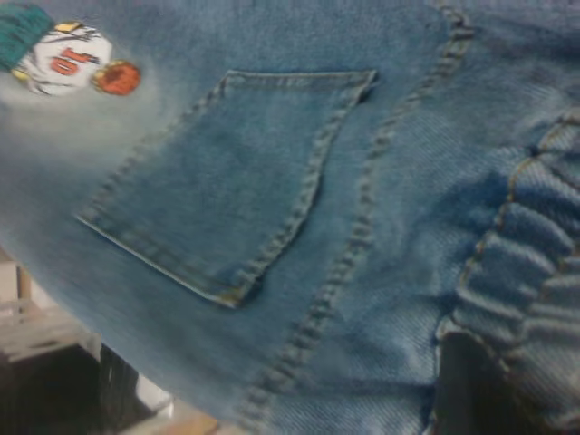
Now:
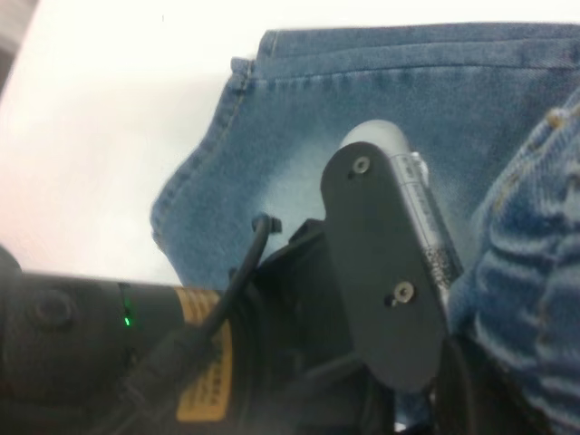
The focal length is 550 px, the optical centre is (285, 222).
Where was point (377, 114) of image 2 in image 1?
out of view
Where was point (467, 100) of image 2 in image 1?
out of view
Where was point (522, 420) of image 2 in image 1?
on the gripper
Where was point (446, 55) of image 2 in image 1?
out of view
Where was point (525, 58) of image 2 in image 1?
out of view
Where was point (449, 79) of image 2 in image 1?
out of view
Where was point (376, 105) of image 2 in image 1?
out of view
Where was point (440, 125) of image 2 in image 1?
out of view
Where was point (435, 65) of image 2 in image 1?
out of view
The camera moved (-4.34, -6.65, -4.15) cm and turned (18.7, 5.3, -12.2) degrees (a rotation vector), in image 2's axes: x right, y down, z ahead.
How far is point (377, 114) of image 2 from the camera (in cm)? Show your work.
Match in image 1: out of view, so can't triangulate
Estimated depth ≈ 28.9 cm
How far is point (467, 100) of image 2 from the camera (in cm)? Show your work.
Match in image 1: out of view, so can't triangulate
Estimated depth ≈ 26.2 cm
